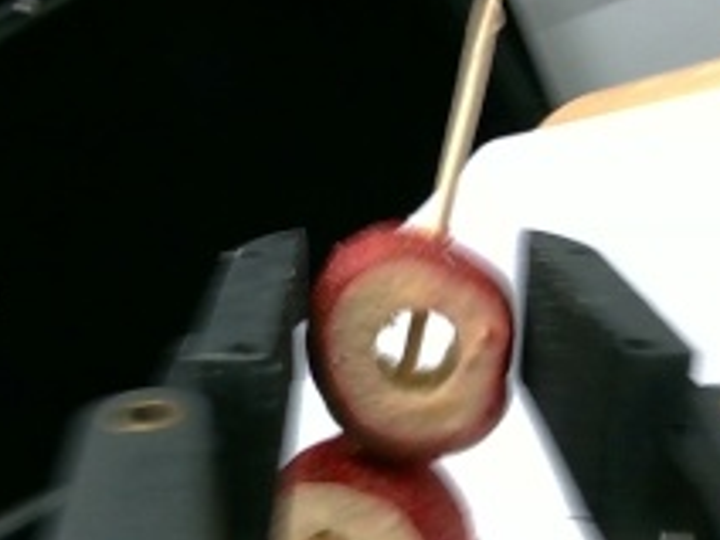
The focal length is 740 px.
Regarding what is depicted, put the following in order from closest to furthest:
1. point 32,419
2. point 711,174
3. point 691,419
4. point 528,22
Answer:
1. point 691,419
2. point 711,174
3. point 32,419
4. point 528,22

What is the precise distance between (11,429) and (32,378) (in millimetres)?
83

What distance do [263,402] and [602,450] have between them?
3.4cm

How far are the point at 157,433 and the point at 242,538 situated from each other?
0.059 ft

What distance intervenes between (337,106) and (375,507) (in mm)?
1394

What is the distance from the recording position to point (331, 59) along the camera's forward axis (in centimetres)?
143.8

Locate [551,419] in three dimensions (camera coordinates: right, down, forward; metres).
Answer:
(0.023, 0.017, 0.088)

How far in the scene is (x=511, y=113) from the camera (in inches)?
59.20

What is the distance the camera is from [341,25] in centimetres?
144.7

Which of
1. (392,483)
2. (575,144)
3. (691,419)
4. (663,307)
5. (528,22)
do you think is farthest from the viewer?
(528,22)

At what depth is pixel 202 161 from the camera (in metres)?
1.31

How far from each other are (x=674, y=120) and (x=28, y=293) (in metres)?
1.03

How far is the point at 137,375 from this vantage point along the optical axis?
4.119 ft

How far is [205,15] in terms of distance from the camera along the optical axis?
1304mm

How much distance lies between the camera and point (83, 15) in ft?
3.90

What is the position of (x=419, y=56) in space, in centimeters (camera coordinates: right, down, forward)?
(12.4, -44.9, 153.4)

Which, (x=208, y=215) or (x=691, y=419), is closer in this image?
(x=691, y=419)

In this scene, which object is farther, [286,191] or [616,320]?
[286,191]

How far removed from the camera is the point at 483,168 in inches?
22.15

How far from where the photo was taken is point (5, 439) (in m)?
1.15

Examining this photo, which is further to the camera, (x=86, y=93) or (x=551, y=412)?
(x=86, y=93)

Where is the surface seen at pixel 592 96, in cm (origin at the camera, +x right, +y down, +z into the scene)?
(18.5, -13.8, 58.4)

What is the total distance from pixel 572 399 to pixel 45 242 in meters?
1.22
